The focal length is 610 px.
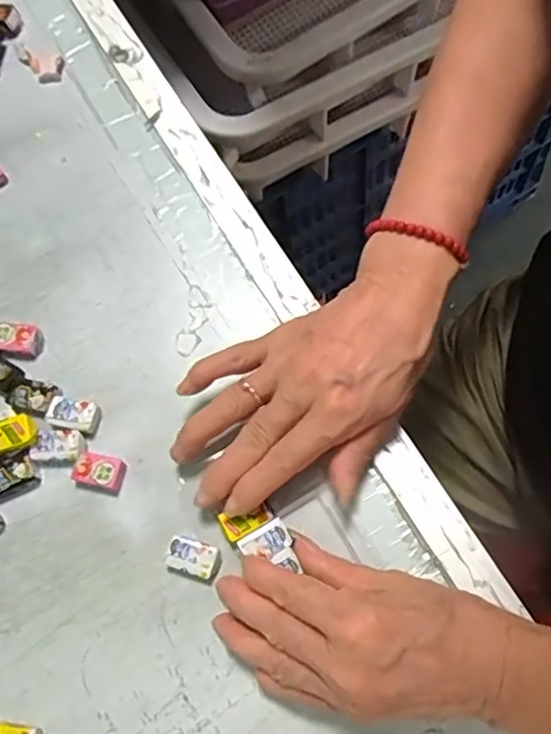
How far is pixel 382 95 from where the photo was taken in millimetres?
632

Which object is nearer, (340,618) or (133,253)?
(340,618)

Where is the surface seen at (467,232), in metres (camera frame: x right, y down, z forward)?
(0.104, -0.070, 0.325)

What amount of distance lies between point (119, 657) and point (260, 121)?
17.80 inches

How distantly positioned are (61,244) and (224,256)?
0.104m

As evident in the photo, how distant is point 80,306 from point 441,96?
0.785 ft

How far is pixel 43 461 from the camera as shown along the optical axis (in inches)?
13.64

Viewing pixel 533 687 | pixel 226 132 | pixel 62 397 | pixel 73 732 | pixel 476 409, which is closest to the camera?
pixel 533 687

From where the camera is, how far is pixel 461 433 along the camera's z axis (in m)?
0.436

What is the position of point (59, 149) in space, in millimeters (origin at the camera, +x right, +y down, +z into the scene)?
(-138, -138, 431)

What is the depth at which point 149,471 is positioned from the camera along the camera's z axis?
0.344 meters

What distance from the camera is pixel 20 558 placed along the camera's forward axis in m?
0.334

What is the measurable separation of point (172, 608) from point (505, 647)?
6.63 inches

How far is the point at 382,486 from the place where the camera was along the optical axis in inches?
12.81

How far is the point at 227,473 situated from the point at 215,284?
4.92 inches

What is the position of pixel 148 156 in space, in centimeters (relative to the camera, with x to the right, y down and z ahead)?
(-8.0, -13.4, 42.2)

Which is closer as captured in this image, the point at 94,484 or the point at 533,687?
the point at 533,687

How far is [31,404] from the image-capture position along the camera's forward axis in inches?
14.12

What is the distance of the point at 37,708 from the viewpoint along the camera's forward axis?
1.006 feet

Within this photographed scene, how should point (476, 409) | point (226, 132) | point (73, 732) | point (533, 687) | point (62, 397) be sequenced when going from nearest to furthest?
1. point (533, 687)
2. point (73, 732)
3. point (62, 397)
4. point (476, 409)
5. point (226, 132)

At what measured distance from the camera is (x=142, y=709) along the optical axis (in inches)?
11.83

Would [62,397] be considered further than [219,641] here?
Yes

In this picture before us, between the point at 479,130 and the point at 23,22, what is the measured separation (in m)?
0.341
